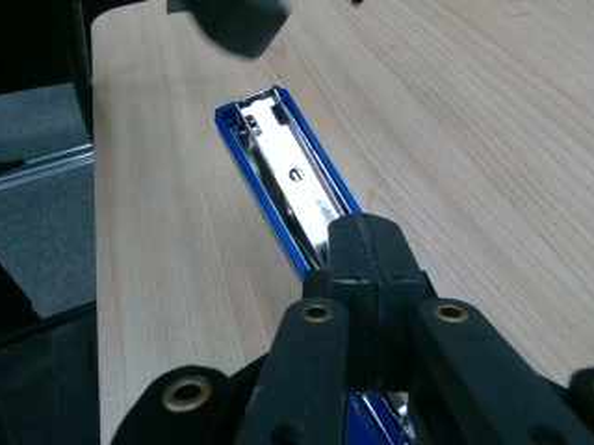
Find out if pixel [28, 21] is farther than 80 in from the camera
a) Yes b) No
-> b)
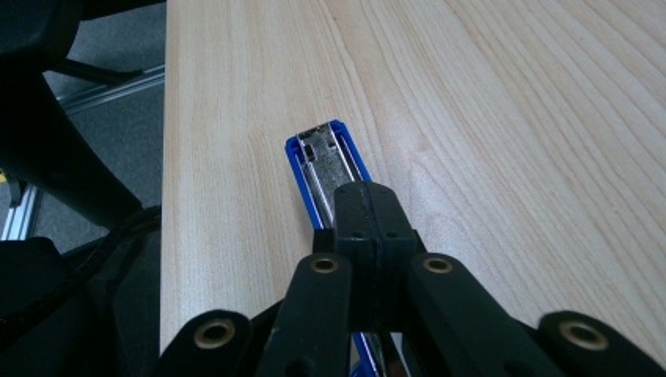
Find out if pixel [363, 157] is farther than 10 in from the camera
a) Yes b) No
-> b)
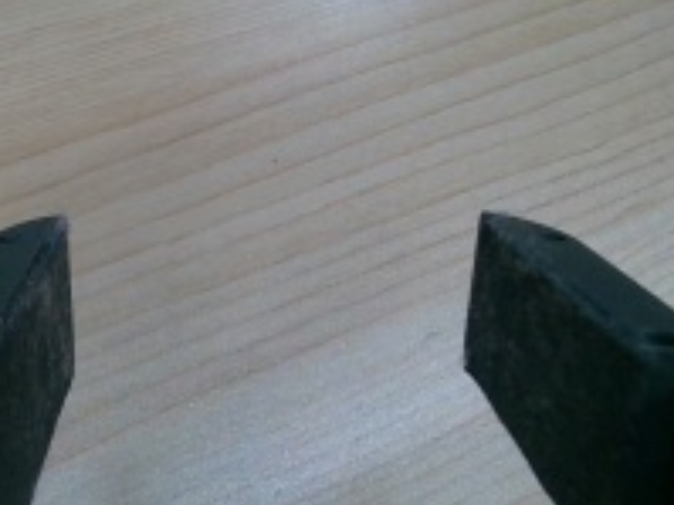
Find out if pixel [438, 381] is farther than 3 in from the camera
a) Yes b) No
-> a)
